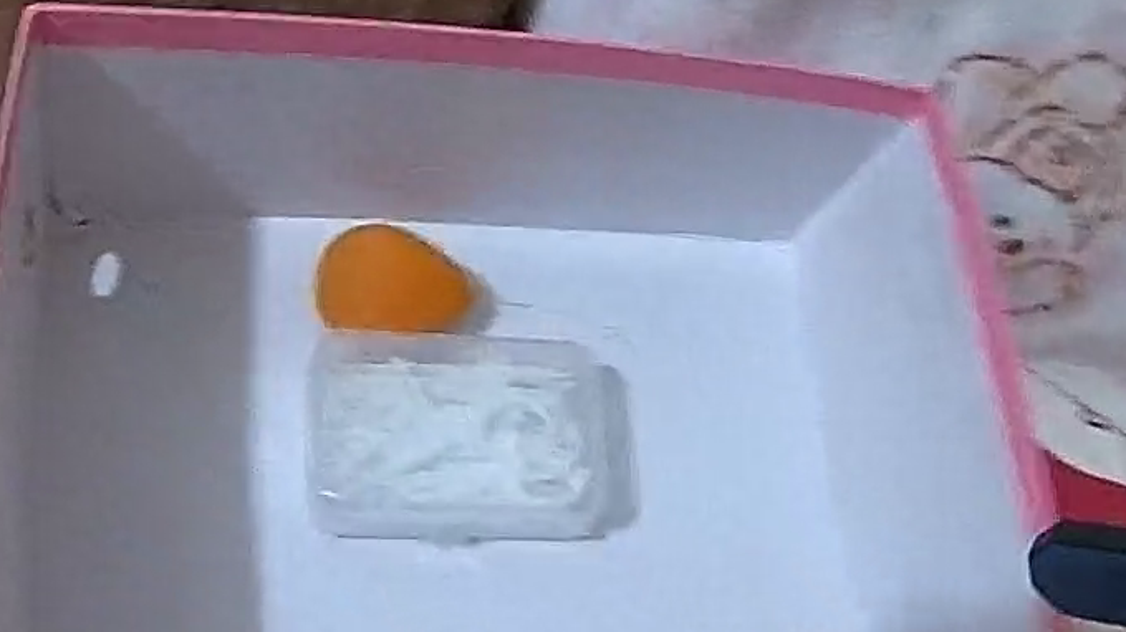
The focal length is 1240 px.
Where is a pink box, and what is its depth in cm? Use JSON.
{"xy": [762, 245], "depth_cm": 47.3}
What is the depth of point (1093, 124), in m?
0.410
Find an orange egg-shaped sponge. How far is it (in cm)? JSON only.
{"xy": [376, 275], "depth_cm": 37.3}
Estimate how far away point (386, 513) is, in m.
0.357
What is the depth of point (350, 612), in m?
0.364
